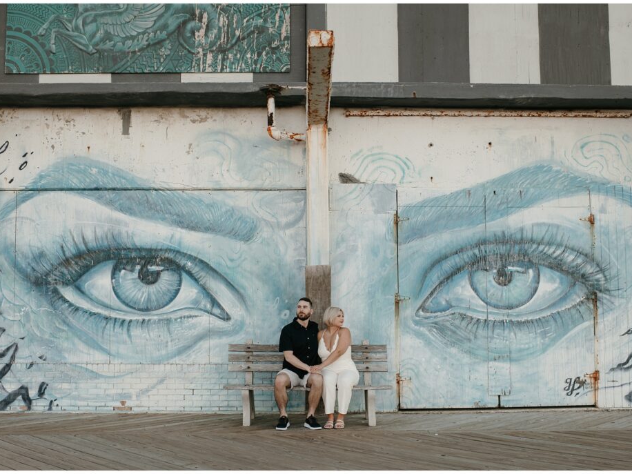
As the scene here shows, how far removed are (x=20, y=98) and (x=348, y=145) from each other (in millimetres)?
3586

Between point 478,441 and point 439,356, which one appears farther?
point 439,356

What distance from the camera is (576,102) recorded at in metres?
8.47

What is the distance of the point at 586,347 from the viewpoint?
848 cm

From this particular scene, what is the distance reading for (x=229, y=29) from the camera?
28.1 feet

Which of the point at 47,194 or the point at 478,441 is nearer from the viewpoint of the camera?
the point at 478,441

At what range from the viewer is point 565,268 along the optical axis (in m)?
8.53

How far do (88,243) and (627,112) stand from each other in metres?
6.17

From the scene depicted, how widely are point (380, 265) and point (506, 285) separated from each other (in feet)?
4.62

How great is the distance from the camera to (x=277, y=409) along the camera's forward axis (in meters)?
8.29

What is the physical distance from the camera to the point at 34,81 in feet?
27.8

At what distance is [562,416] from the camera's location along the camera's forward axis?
26.1 feet

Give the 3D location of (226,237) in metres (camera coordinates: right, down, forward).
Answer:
(-0.98, 0.01, 8.44)

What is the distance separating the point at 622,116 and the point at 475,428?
3.96 m

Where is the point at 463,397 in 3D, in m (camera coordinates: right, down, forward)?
(1.60, 1.74, 8.37)

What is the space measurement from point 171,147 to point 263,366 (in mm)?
2633

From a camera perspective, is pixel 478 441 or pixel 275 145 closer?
pixel 478 441

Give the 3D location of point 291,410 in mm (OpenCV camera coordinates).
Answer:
(-261, 1855, 8235)

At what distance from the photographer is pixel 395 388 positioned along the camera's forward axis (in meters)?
8.33

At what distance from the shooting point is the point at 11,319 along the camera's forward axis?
8.36 m

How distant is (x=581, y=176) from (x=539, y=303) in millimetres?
1504
